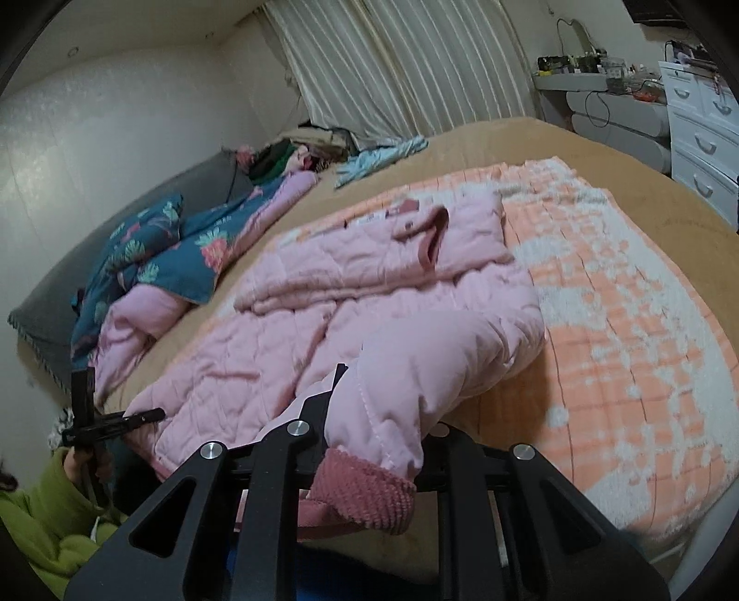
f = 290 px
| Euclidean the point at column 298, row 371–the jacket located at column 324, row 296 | 145 millimeters |
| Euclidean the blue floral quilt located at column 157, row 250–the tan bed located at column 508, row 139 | 1492 millimeters |
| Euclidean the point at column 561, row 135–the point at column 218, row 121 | 2832 millimeters |
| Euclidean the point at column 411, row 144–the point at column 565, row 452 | 1427 millimeters |
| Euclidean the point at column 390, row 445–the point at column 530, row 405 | 208 millimeters |
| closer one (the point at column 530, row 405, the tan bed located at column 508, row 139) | the point at column 530, row 405 |
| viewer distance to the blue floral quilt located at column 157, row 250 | 912 millimeters |
